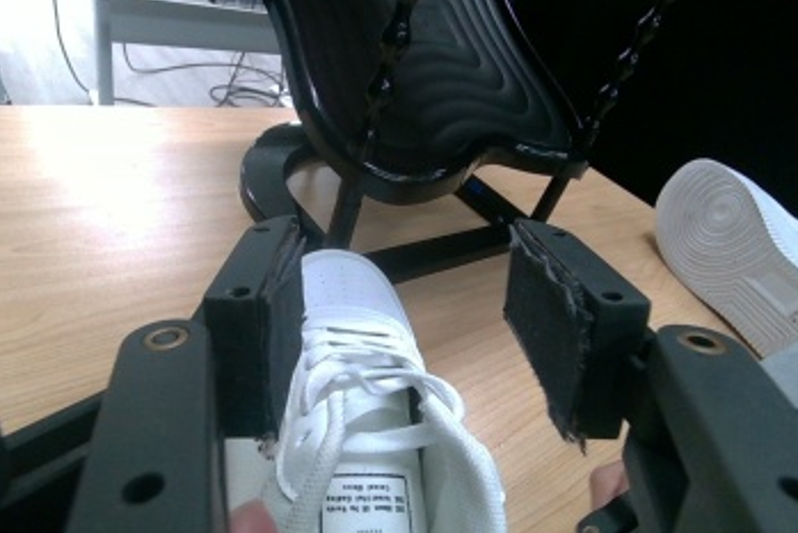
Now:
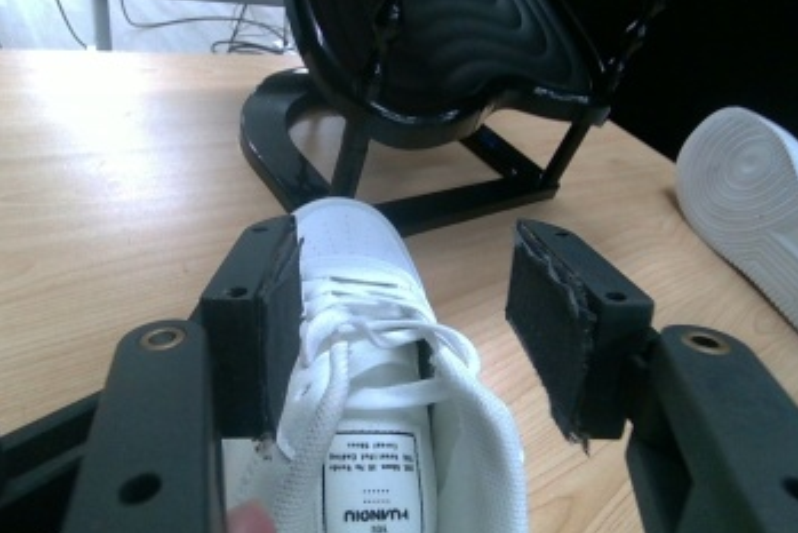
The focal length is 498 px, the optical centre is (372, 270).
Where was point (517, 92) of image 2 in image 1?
[501, 149]
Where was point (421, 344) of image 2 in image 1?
[411, 391]
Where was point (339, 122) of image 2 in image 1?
[334, 174]
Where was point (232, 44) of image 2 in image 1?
[229, 89]
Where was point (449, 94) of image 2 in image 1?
[437, 153]
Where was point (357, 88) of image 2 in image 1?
[352, 149]
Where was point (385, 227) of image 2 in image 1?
[377, 277]
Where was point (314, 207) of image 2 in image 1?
[310, 258]
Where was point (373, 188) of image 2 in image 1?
[367, 236]
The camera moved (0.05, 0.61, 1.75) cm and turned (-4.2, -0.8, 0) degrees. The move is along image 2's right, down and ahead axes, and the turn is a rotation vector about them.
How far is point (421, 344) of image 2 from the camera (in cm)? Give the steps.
In image 1: (411, 391)
Lens distortion: small
With the camera's turn undone = (411, 391) rotated by (4.2, 0.8, 0) degrees = (417, 353)
Disparity in y = 353 - 344 = 9 px, too small to triangulate
Estimated depth ≈ 18.3 cm
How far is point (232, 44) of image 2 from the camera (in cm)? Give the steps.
In image 1: (229, 89)
Lens distortion: small
With the camera's turn undone = (229, 89) rotated by (4.2, 0.8, 0) degrees = (232, 47)
Disparity in y = 47 - 44 = 3 px, too small to triangulate
Estimated depth ≈ 208.7 cm
